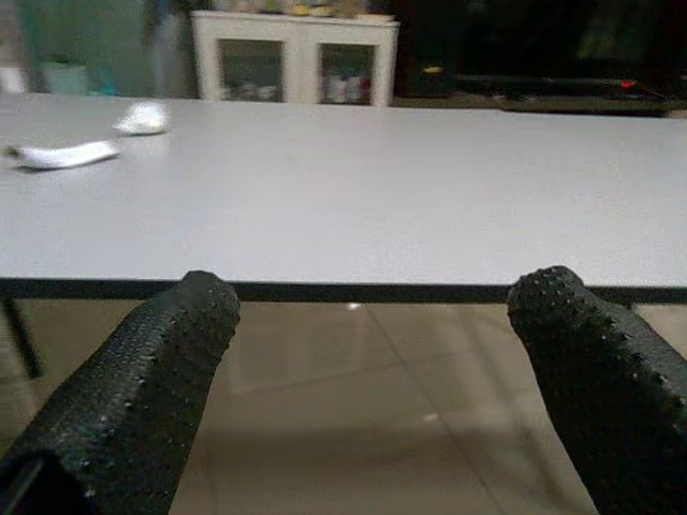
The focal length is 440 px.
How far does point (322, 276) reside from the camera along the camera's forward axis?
0.932 feet

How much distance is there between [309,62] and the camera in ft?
4.373

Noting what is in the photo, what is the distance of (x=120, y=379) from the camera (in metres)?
0.062

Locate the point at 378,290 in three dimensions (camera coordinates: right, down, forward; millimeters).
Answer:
(22, 24, 285)

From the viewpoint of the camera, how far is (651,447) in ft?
0.200

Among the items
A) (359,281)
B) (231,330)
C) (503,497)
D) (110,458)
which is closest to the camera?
(110,458)

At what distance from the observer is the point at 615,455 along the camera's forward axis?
0.223ft

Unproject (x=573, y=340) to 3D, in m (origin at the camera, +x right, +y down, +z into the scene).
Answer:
(0.042, 0.016, 0.080)

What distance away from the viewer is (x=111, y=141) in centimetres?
52.8

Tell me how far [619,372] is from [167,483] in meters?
0.074

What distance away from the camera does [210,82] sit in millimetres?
1282

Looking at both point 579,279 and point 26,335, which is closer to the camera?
point 579,279

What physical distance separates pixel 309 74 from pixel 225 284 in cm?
137.4

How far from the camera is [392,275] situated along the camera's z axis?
0.952ft

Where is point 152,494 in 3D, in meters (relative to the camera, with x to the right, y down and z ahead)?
(-0.029, 0.036, 0.065)

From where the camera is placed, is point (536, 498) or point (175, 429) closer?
point (175, 429)

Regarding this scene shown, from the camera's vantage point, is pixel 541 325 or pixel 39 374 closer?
pixel 541 325

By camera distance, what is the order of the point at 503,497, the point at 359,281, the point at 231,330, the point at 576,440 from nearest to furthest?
the point at 576,440 → the point at 231,330 → the point at 359,281 → the point at 503,497

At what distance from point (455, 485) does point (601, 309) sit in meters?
0.842

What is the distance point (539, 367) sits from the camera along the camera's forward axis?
9.1cm

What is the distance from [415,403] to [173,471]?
92.8 centimetres
